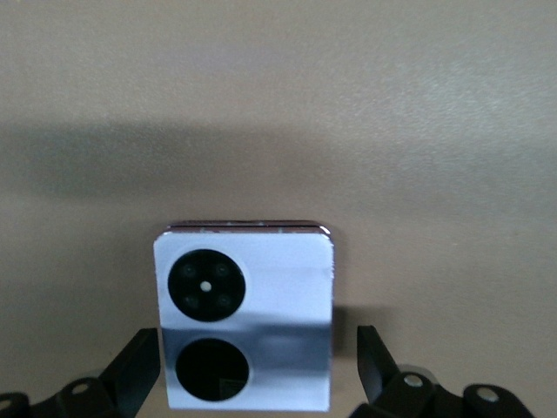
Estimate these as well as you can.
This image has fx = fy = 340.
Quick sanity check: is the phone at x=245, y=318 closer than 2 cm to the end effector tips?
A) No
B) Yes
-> A
